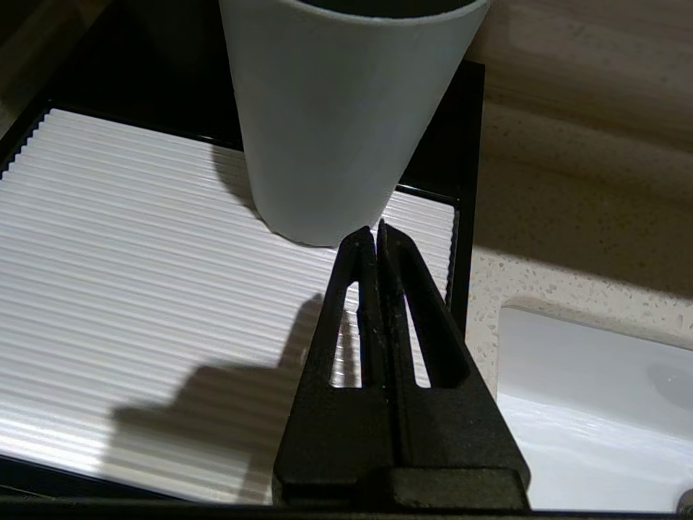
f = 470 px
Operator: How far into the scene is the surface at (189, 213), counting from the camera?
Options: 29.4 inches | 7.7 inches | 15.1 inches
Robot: 7.7 inches
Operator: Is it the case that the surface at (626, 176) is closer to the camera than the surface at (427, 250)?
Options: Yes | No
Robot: No
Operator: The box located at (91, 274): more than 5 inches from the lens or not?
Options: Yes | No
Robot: Yes
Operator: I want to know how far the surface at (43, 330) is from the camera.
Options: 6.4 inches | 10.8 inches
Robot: 6.4 inches
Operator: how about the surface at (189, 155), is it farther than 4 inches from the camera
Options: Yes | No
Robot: Yes
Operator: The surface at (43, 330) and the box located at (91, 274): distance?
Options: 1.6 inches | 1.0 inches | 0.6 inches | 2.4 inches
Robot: 1.0 inches
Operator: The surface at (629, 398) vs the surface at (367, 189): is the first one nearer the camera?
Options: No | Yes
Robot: No
